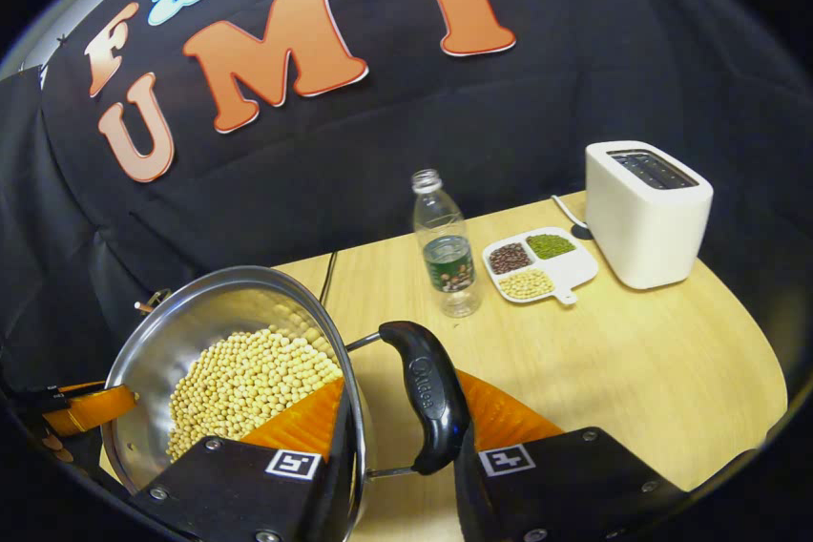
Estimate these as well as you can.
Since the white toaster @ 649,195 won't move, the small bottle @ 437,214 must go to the right in the image to meet it.
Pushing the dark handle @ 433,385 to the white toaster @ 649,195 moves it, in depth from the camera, farther
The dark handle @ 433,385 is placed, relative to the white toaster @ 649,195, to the left in this shot.
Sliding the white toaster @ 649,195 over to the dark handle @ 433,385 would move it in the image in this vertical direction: down.
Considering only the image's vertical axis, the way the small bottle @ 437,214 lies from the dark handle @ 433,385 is up.
